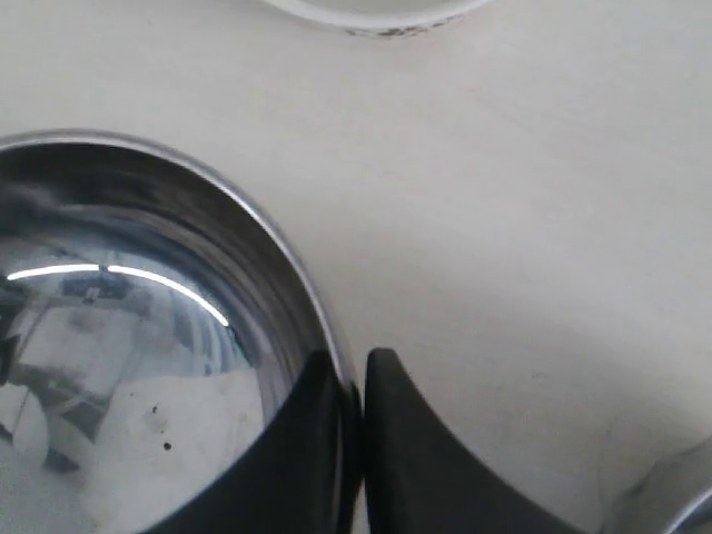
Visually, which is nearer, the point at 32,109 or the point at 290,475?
the point at 290,475

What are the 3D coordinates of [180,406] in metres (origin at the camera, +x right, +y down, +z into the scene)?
(-0.049, 0.046, 0.157)

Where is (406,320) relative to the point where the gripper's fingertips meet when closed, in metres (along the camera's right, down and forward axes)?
(0.019, -0.005, 0.072)

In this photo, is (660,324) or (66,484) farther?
(660,324)

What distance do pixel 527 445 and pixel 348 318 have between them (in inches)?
2.88

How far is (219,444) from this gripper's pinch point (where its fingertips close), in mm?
57

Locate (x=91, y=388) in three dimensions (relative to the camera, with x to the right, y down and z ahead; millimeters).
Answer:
(-74, 41, 156)

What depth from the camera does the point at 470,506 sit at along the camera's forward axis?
0.208 feet

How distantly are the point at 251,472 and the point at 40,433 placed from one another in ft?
0.361

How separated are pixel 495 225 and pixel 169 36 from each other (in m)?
0.143

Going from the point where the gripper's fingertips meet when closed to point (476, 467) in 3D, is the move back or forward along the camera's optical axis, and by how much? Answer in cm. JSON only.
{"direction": "back", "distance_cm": 4.6}

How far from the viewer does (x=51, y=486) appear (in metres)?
0.149

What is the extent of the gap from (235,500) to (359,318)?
0.424 feet

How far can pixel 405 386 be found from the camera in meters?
0.098

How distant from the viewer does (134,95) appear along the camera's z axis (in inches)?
8.30

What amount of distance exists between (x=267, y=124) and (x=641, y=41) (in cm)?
13.9

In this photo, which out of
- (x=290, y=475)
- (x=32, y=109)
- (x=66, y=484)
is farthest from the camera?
(x=32, y=109)

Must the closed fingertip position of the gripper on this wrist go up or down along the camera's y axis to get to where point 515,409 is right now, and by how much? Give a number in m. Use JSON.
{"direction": "down", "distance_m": 0.024}

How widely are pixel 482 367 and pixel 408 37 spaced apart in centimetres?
12.3

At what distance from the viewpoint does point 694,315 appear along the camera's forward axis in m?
0.186

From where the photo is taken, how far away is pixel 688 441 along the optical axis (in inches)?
7.13

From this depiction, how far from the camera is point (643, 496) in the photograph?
17.9 cm

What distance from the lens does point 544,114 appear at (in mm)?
198

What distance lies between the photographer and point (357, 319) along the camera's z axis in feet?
0.636

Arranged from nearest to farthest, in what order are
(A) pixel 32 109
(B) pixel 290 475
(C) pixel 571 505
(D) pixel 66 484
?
(B) pixel 290 475, (D) pixel 66 484, (C) pixel 571 505, (A) pixel 32 109

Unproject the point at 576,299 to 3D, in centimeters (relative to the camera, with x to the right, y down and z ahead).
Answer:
(7.6, 1.9, 18.9)
